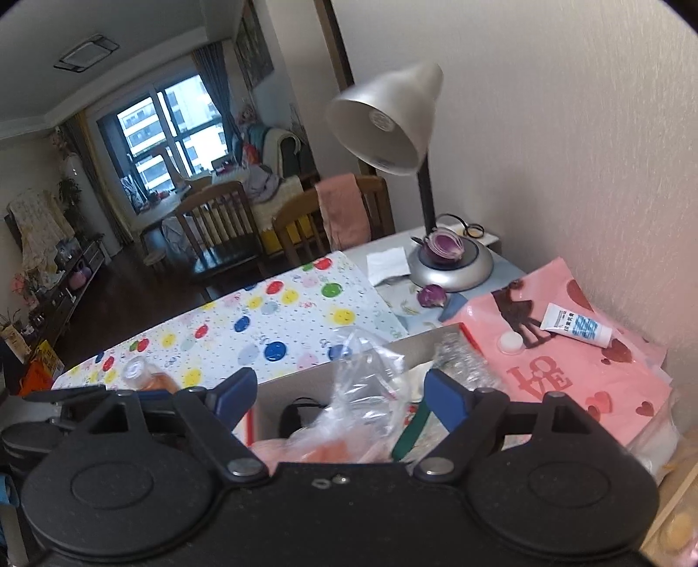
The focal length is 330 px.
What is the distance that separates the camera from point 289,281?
711 mm

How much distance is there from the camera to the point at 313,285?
677 mm

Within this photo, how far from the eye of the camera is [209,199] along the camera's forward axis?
5.553 feet

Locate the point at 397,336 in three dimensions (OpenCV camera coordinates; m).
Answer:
(0.085, 0.064, 0.507)

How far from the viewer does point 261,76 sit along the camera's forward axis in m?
2.322

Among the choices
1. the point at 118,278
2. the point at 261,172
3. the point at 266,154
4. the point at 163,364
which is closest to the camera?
the point at 163,364

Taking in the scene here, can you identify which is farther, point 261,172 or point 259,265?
point 261,172

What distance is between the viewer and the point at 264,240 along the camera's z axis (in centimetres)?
194.6

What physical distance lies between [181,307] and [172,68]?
11.626ft

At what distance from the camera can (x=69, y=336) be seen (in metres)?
2.363

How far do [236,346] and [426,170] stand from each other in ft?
1.558

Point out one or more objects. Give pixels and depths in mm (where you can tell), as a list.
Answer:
- clear bag [367,384]
- white tube [576,325]: 386 mm
- pink gift bag [567,358]: 370 mm

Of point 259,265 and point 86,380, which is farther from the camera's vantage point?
point 259,265

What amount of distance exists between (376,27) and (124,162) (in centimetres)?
463.8

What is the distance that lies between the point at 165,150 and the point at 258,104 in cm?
167.1

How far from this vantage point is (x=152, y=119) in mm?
3548

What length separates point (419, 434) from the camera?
10.57 inches

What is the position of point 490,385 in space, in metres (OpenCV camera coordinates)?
(0.146, 0.088, 0.290)
